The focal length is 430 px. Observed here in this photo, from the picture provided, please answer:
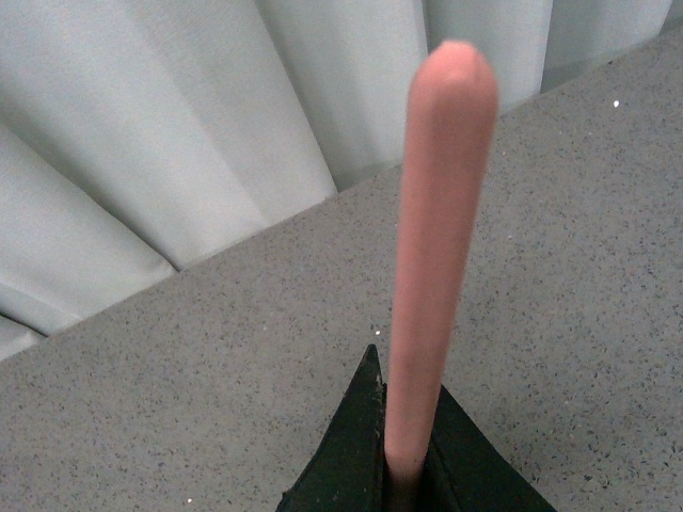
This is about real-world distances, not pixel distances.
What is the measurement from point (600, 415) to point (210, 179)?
0.310m

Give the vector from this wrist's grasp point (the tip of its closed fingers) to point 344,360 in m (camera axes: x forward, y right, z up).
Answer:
(0.204, -0.006, -0.048)

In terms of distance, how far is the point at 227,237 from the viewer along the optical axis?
39.2 centimetres

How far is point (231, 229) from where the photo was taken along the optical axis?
1.266ft

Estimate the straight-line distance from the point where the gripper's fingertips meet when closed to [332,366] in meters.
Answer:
0.211

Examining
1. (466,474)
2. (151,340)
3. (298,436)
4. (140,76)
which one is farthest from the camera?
(151,340)

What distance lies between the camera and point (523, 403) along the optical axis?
0.261 meters

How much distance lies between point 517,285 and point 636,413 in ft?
0.335

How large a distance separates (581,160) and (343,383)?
0.257 metres

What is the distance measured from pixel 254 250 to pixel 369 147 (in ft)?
0.469

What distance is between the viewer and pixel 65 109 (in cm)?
27.3

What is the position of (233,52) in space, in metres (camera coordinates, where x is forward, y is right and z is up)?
(0.263, -0.068, 0.130)

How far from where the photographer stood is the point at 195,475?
0.290 metres

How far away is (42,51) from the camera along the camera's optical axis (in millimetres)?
241

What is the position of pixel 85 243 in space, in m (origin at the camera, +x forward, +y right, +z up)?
(0.326, -0.198, 0.014)

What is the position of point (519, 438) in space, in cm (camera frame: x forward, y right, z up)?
(25.2, 10.6, -10.6)

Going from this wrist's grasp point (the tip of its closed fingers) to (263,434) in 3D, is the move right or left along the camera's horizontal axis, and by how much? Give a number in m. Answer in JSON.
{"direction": "left", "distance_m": 0.063}

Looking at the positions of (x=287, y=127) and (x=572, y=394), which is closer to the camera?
(x=572, y=394)

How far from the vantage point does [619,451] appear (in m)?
0.236

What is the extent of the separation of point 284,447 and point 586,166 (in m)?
0.311

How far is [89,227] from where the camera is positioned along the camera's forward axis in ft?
1.047

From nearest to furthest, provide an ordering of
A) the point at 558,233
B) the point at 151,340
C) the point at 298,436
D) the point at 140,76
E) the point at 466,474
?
the point at 466,474, the point at 140,76, the point at 298,436, the point at 558,233, the point at 151,340

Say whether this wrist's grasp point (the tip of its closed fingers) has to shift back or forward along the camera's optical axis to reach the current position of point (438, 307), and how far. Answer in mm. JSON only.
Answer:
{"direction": "back", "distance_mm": 47}

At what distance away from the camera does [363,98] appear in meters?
0.352

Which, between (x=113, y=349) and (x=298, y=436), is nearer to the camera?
(x=298, y=436)

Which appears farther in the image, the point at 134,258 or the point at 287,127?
the point at 134,258

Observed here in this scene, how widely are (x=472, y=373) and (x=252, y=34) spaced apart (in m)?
0.259
